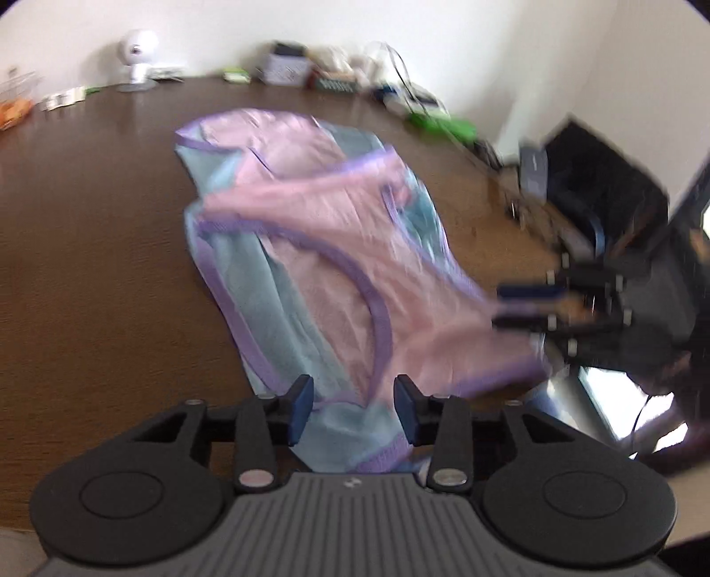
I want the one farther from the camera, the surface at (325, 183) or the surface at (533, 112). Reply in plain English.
The surface at (533, 112), it's more distant.

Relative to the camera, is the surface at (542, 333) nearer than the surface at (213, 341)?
nope

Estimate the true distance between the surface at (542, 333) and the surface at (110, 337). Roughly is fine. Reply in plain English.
approx 12 inches

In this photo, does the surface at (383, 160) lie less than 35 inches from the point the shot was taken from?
yep

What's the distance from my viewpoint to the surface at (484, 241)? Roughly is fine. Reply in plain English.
It's about 14 inches away.

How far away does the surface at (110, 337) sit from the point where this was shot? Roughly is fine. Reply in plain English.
About 6 inches.

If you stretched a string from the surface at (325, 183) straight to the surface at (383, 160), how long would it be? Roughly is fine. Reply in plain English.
My estimate is 4 inches.

